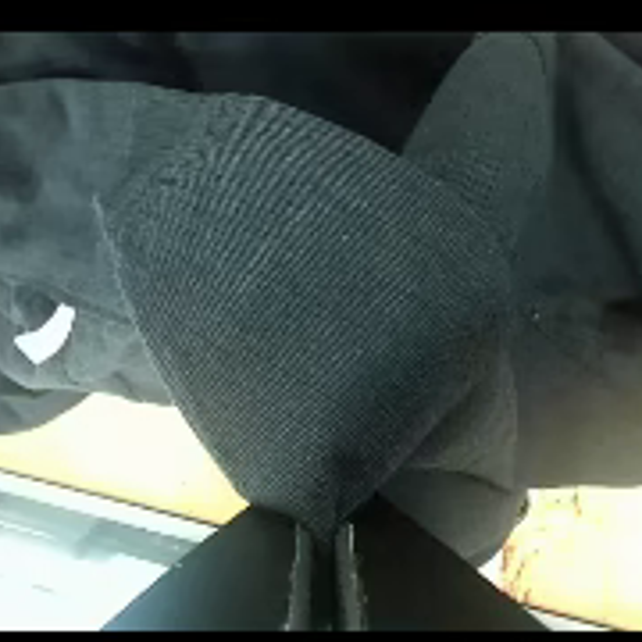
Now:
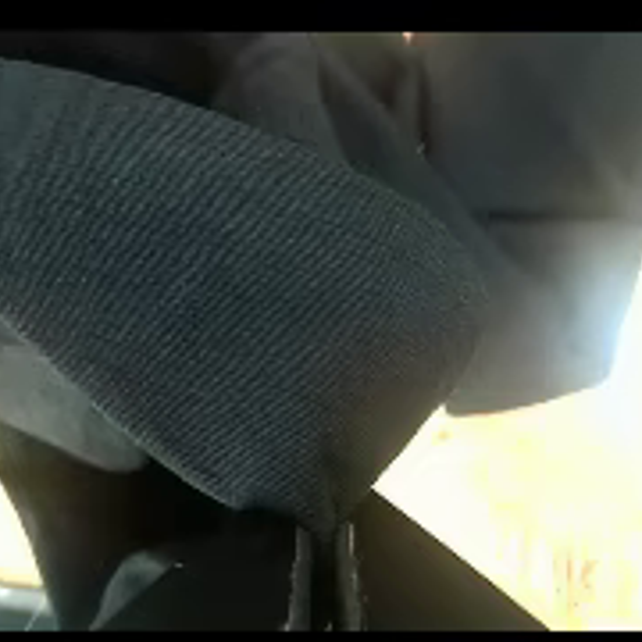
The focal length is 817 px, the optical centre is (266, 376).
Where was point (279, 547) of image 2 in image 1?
on the gripper
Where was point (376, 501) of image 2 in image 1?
on the gripper
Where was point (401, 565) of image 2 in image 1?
on the gripper
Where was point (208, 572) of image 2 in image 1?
on the gripper
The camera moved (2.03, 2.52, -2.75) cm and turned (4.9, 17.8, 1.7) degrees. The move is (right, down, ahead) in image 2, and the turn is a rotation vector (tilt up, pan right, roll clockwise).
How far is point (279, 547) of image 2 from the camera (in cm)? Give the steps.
Match in image 1: it moves with the camera, so can't triangulate
Depth by eye ≈ 13.3 cm
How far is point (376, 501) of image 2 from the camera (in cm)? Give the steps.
Match in image 1: it moves with the camera, so can't triangulate
Depth by eye ≈ 15.1 cm
